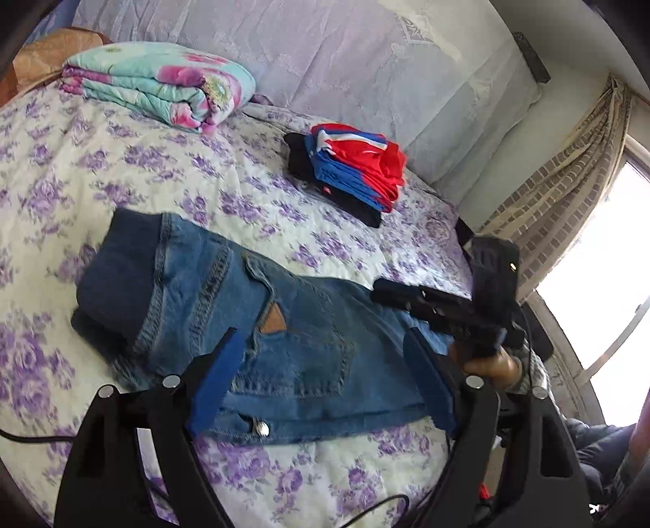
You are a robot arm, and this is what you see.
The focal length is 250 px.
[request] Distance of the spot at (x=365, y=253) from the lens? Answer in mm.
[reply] Somewhere near 456 mm.
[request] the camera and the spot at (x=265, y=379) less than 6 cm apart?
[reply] no
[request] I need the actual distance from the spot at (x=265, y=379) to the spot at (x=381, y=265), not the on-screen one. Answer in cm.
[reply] Approximately 36.3 cm.
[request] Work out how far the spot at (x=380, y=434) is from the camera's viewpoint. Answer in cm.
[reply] Its depth is about 19.5 cm.
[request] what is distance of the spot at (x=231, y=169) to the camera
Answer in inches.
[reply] Around 14.5 in.
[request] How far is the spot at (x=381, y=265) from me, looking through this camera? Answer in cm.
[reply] Looks like 47.0 cm.
